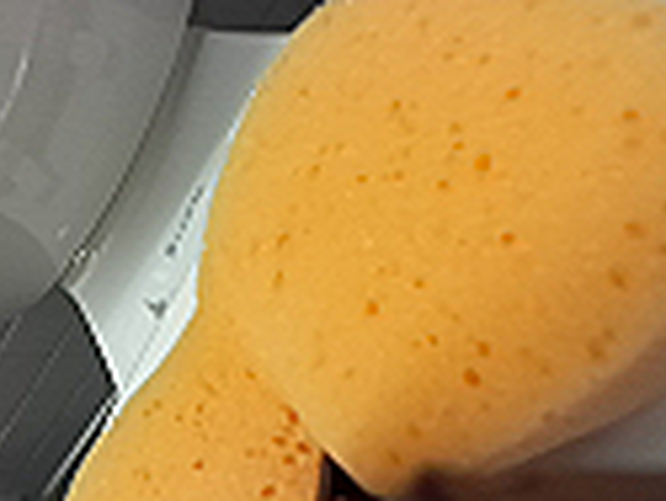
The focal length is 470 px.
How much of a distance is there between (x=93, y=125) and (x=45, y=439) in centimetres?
68.5

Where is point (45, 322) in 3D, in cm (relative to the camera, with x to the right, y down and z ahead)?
(-38.7, 9.7, 58.8)

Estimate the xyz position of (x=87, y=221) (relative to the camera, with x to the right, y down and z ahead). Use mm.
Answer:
(-173, -21, 312)

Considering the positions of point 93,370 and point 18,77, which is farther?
point 93,370

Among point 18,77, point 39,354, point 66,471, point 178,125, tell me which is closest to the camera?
point 18,77

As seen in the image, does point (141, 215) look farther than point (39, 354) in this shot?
No

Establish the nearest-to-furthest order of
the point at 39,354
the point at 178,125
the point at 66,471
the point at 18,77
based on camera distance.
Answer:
the point at 18,77 < the point at 178,125 < the point at 39,354 < the point at 66,471

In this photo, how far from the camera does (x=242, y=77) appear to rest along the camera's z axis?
0.942 feet

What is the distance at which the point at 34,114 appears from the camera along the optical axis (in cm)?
25.6

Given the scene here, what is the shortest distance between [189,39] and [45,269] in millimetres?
191

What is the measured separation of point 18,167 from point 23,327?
1.320ft

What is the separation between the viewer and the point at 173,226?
0.953ft

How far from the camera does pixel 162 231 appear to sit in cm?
29.5

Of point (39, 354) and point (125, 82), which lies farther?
point (39, 354)

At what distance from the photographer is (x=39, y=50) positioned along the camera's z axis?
243 mm

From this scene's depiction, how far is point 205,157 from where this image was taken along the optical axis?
0.29 metres

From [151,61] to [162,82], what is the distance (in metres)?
0.01

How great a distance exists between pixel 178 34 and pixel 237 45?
3.8cm

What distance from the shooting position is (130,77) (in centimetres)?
28.1

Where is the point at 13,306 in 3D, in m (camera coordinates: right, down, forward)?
(-0.242, 0.042, 0.329)

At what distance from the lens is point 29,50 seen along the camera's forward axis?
24.0cm

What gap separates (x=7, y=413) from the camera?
638mm

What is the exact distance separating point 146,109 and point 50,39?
6.6cm
